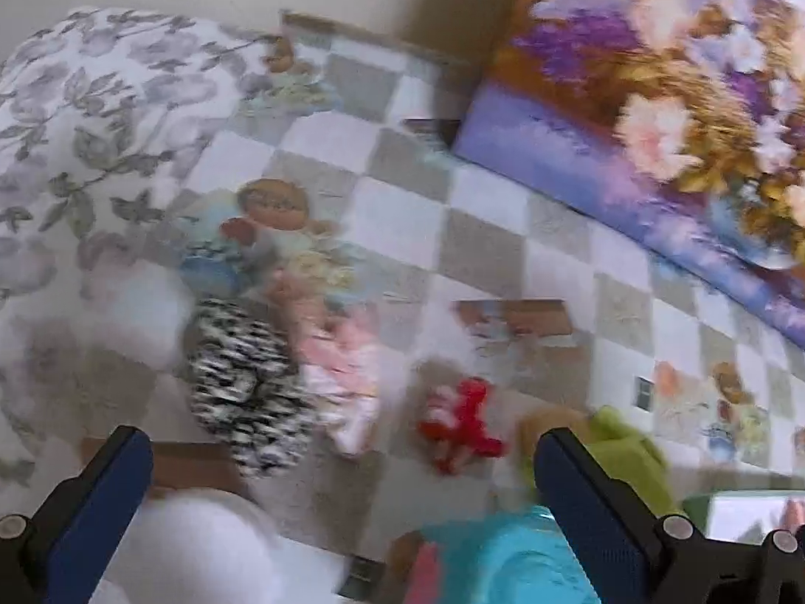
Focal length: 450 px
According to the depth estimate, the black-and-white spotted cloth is 212 millimetres from the camera.
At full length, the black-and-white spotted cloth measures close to 89 millimetres.
